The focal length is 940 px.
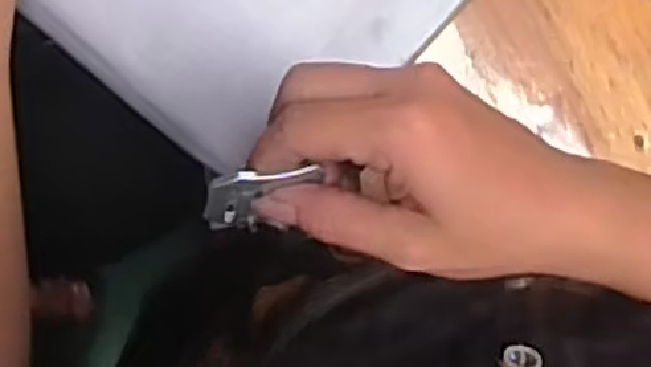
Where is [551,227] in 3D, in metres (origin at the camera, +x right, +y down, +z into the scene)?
(0.076, 0.015, 0.316)

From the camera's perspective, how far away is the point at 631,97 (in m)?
0.71

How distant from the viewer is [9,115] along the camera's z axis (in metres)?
0.45

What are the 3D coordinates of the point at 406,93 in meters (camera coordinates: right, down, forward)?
(0.027, -0.030, 0.310)

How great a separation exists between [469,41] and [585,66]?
0.10m

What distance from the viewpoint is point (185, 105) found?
1.729 ft

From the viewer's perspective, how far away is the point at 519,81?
2.314 feet

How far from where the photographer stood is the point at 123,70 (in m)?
0.52

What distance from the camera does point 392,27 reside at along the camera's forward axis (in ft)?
1.74

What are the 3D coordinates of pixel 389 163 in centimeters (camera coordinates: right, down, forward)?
(2.1, -0.7, 30.5)

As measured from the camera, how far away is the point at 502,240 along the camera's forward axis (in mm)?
313

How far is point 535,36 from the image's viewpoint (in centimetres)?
70.5

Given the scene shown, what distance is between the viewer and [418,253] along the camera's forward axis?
1.053 feet
